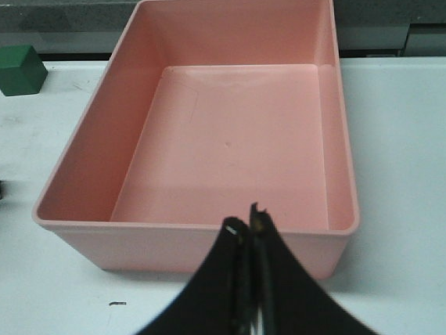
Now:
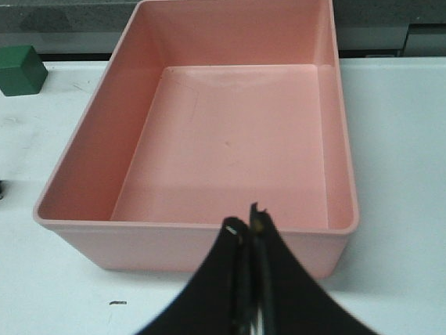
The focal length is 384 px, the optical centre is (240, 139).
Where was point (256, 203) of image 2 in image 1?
[256, 204]
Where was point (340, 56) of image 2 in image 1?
[341, 56]
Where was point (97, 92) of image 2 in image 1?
[97, 92]
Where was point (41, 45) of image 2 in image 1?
[40, 45]
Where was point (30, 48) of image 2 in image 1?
[30, 47]
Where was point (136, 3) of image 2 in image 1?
[136, 3]
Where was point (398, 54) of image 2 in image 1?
[399, 54]
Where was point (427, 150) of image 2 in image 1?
[428, 150]
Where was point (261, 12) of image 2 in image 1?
[262, 12]
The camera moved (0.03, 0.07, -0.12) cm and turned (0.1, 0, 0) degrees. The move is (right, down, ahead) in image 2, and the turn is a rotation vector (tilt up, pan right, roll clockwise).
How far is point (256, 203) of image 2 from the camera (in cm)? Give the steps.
In image 1: (256, 204)
Lens distortion: small
Without the rotation = (256, 204) rotated by (-0.1, 0, 0) degrees = (256, 205)
Parallax in y = 205 − 203 = 2 px, too small to triangulate
Depth by eye ≈ 39.2 cm
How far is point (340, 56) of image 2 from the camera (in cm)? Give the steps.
In image 1: (341, 56)
Lens distortion: small
Without the rotation = (341, 56) rotated by (-0.1, 0, 0) degrees = (341, 57)
Parallax in x = 341 − 340 = 1 px, too small to triangulate
Depth by eye ≈ 55.5 cm
